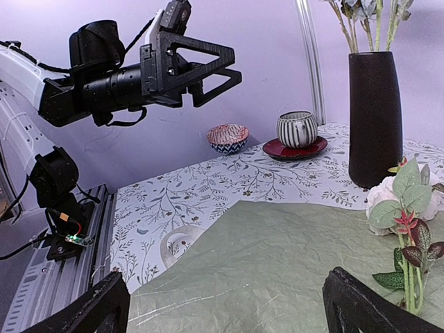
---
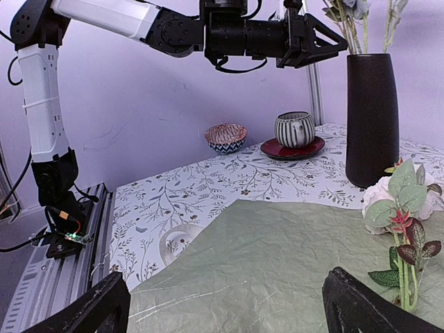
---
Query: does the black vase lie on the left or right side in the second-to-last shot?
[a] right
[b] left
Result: [a]
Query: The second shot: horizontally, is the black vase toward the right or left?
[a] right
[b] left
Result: [a]
